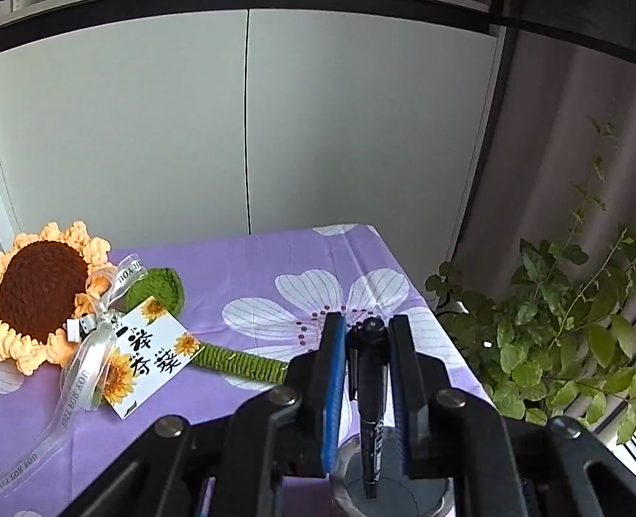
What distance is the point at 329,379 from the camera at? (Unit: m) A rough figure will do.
The range from the camera to the point at 329,379 is 0.09 m.
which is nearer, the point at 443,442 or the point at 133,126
Measured from the camera, the closer of the point at 443,442 and the point at 133,126 is the point at 443,442.
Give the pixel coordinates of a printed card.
150,357
